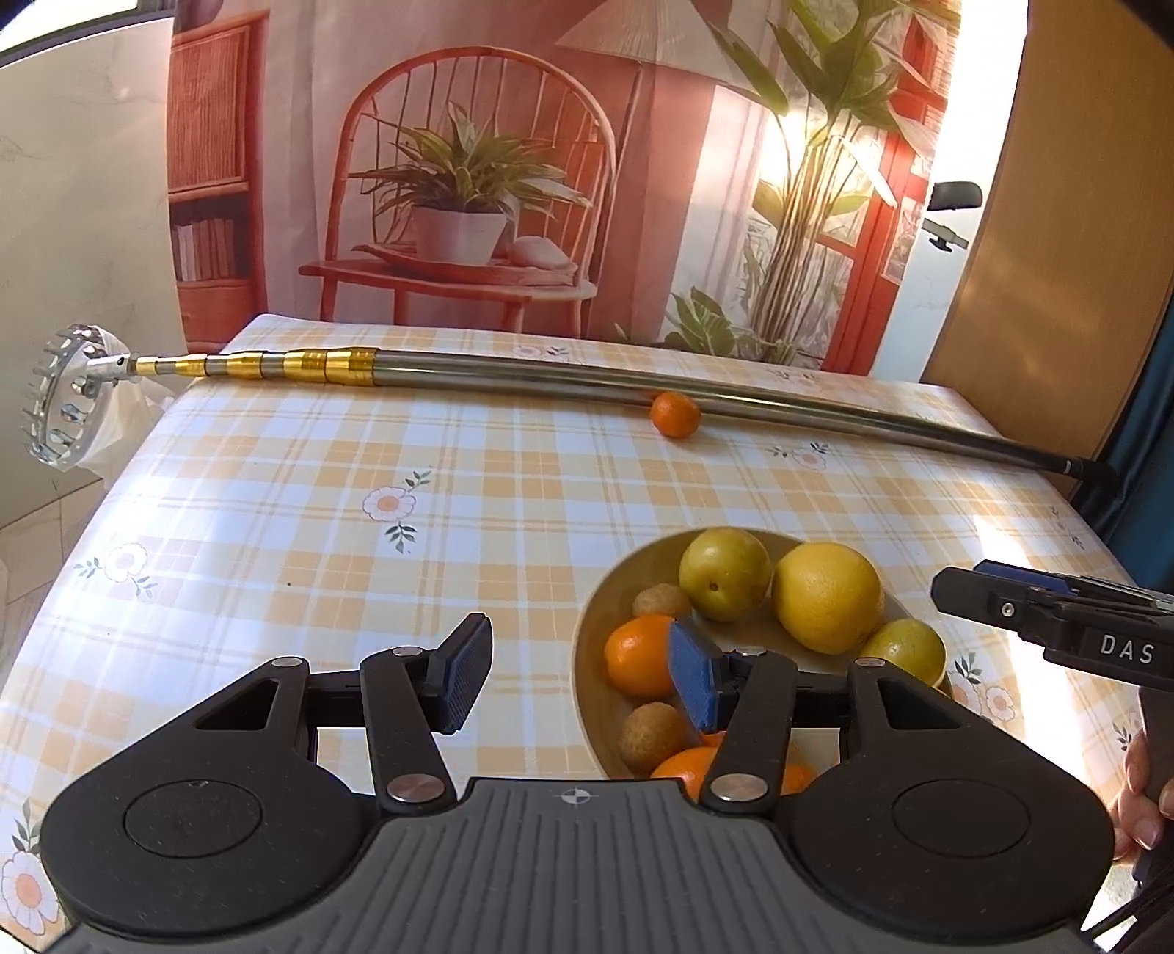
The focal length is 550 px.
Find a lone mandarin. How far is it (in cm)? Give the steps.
Pixel: (676, 415)
Edge pixels: (650, 408), (700, 424)
Size in the image = √((700 - 650)² + (424 - 408)²) = 52 px
True size ≈ 3.9 cm
Distance = focal length × true size / size in the image = 550 × 3.9 / 52 = 41.2 cm
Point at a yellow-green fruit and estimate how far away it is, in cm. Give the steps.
Pixel: (725, 563)
Edge pixels: (692, 605), (758, 540)
Size in the image = √((758 - 692)² + (605 - 540)²) = 93 px
True size ≈ 4.5 cm
Distance = focal length × true size / size in the image = 550 × 4.5 / 93 = 26.6 cm
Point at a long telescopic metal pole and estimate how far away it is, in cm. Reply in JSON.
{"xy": [588, 375], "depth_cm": 41.6}
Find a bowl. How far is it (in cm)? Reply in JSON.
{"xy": [595, 632], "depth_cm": 22.7}
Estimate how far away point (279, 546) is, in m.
0.27
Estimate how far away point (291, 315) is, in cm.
79.0
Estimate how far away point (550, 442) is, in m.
0.38
